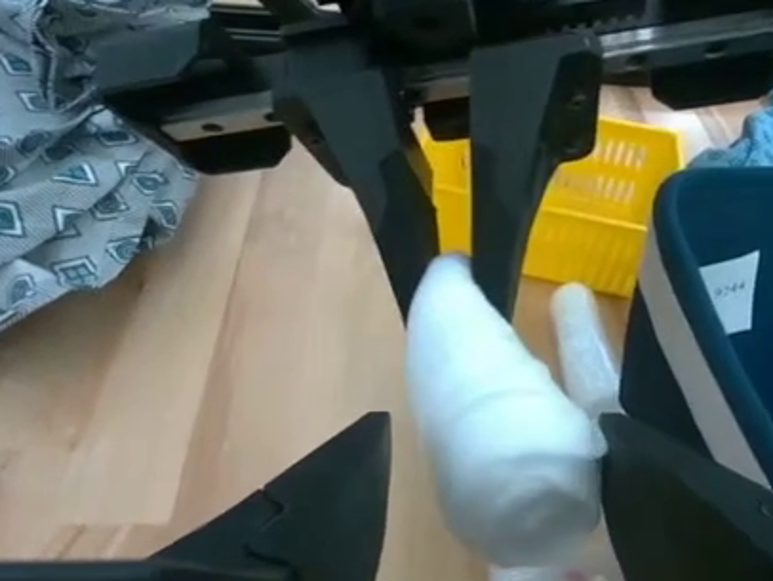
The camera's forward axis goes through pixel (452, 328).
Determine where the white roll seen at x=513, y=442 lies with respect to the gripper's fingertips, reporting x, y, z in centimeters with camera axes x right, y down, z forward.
(0.0, -0.1, -1.2)
